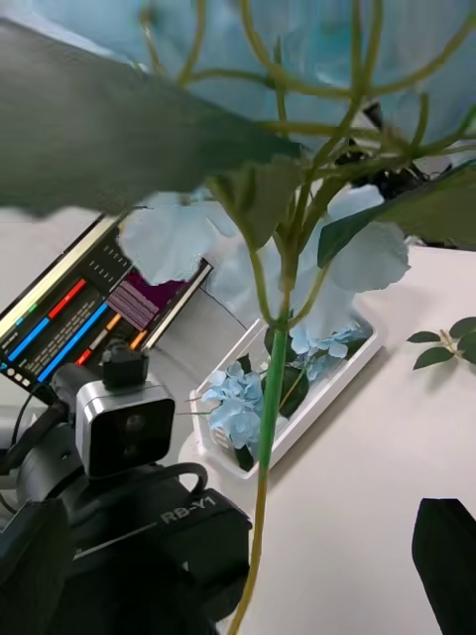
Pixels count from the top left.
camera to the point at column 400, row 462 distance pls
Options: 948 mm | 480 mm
480 mm
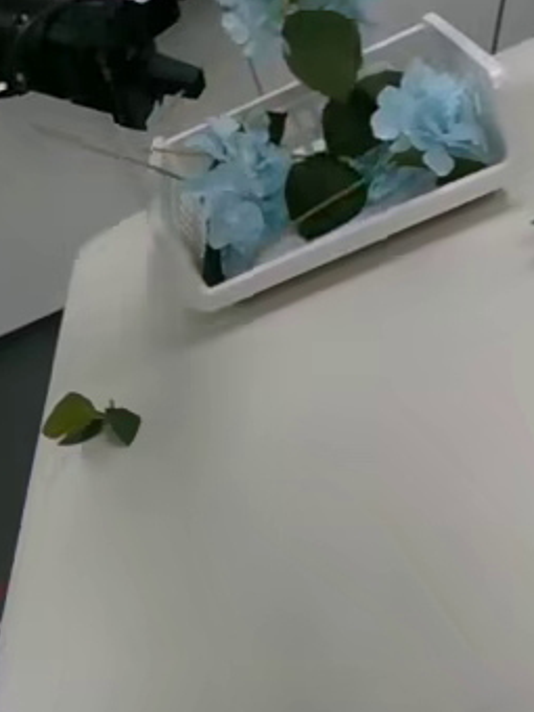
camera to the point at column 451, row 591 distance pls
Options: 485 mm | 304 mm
485 mm
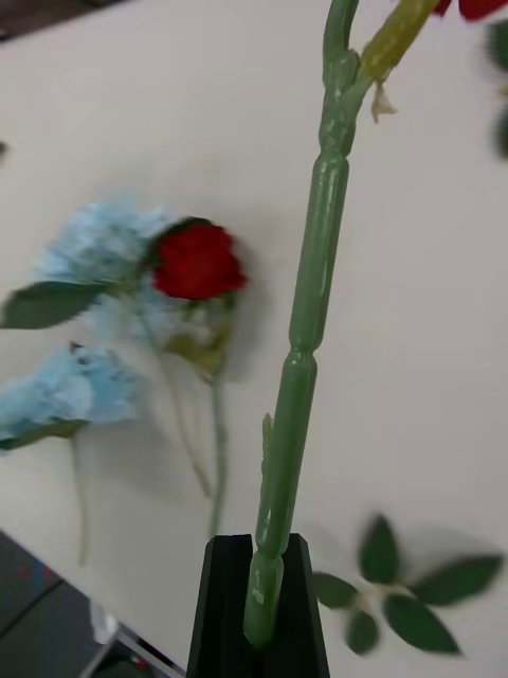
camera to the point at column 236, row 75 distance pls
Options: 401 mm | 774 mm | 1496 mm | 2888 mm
401 mm
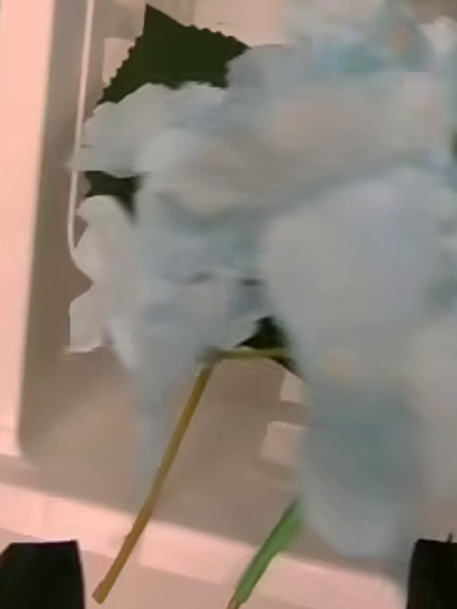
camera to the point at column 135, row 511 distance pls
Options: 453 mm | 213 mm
213 mm
